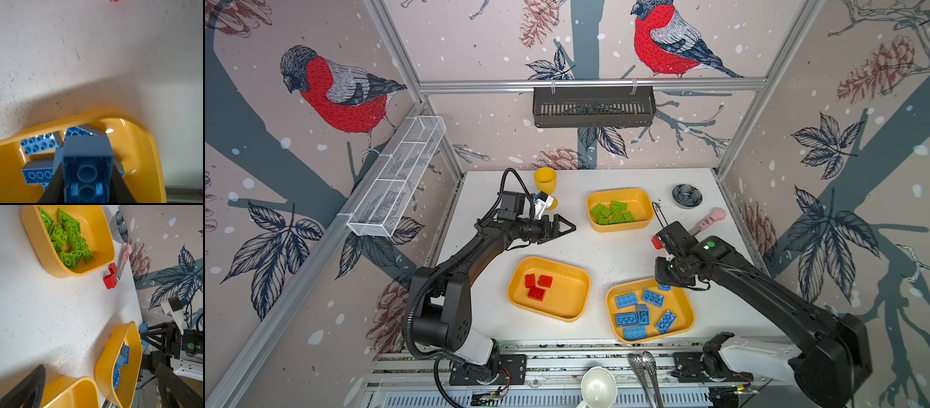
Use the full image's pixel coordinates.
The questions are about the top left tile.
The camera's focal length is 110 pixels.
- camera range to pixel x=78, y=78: 180 millimeters.
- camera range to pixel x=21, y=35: 163 millimeters.
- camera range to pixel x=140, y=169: 207 millimeters.
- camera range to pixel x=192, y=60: 177 millimeters.
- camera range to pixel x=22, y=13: 156 millimeters.
